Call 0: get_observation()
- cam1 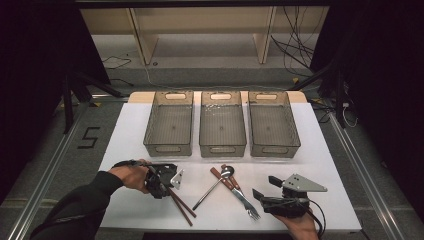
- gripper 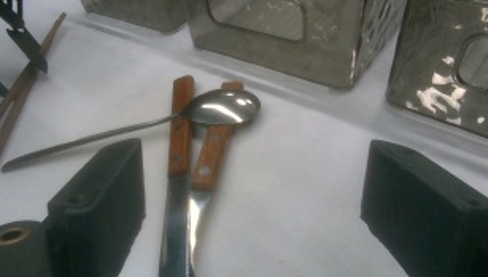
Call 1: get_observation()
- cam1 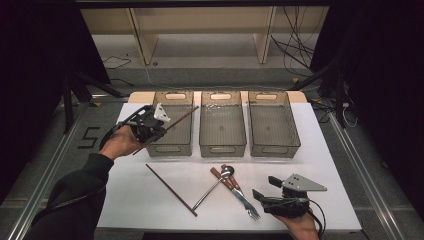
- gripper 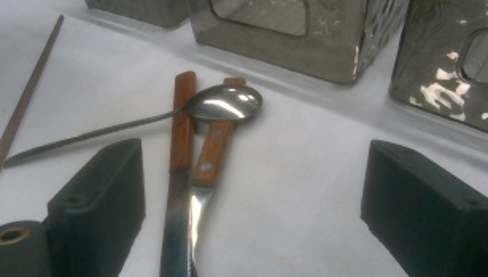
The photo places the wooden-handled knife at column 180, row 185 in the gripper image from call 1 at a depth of nineteen centimetres.
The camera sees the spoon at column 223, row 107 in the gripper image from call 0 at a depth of twenty-three centimetres.
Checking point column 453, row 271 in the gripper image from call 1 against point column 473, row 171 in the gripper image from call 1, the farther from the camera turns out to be point column 473, row 171 in the gripper image from call 1.
